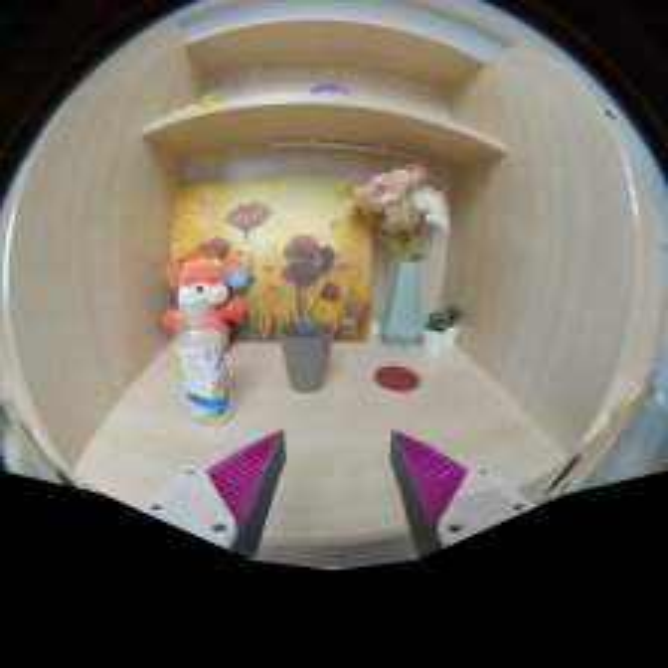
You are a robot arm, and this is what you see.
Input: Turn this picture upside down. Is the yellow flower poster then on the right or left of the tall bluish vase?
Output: right
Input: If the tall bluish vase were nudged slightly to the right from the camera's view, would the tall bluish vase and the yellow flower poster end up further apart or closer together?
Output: further apart
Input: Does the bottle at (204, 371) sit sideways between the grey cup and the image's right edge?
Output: no
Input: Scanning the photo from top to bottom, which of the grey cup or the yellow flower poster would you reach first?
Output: the yellow flower poster
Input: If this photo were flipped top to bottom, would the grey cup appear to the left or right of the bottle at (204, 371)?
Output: right
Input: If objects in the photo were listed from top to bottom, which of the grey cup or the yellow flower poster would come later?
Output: the grey cup
